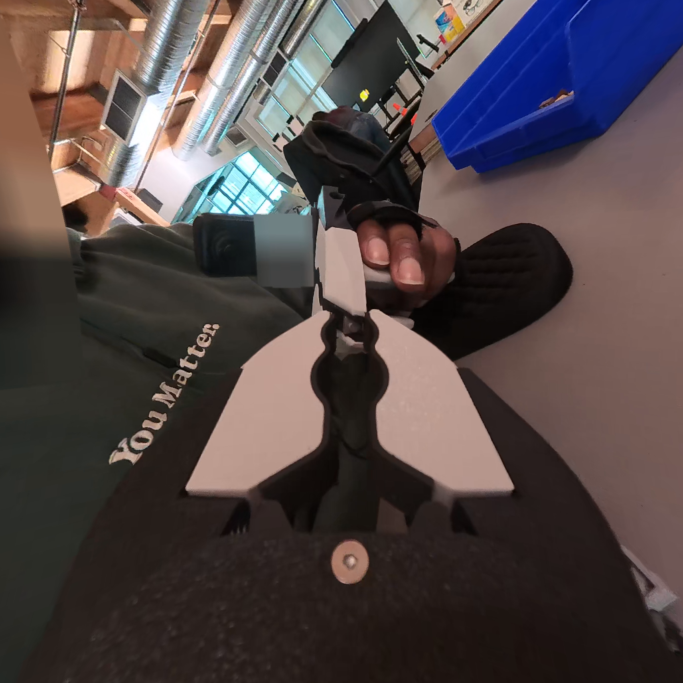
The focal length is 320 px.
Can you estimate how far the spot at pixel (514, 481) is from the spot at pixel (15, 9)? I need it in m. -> 4.066m.
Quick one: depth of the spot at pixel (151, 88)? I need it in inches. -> 132.5in.
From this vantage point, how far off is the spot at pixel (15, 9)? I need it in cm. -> 232.3cm.
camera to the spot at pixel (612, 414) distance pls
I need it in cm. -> 15.1cm.
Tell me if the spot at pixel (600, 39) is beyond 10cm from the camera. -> Yes.
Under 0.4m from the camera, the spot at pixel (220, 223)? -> Yes.
